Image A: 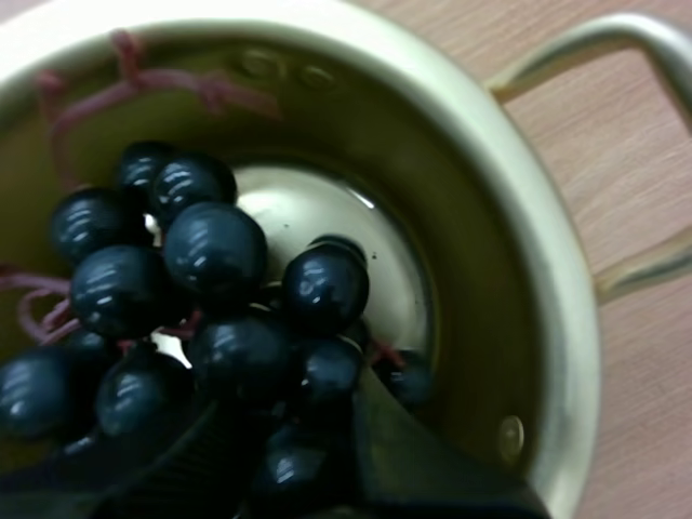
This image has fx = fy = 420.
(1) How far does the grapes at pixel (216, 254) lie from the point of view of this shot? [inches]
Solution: About 4 inches.
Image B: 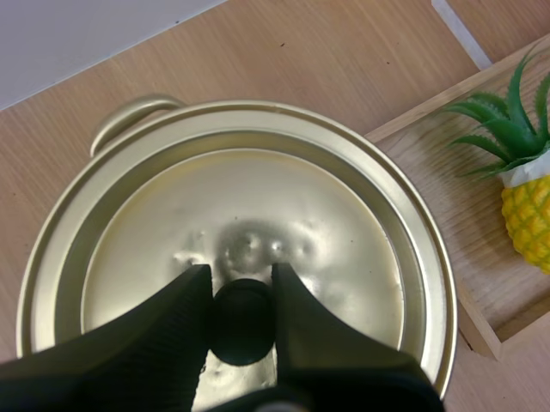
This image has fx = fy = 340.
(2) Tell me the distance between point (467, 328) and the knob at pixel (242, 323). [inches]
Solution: About 7 inches.
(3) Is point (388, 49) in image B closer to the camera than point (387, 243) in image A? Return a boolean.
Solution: False
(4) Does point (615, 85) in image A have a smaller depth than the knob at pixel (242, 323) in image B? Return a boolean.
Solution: False
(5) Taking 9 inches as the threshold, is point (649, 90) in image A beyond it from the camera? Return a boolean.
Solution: False
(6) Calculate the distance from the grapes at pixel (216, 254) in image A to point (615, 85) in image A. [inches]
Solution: About 6 inches.
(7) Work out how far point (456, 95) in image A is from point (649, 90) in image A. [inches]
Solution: About 5 inches.
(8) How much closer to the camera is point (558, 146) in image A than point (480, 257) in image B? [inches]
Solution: 3 inches.
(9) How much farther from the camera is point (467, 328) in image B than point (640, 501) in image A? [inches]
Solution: 2 inches.
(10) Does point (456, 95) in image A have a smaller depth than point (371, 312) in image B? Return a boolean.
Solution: True
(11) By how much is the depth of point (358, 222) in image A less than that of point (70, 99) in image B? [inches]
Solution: 3 inches.
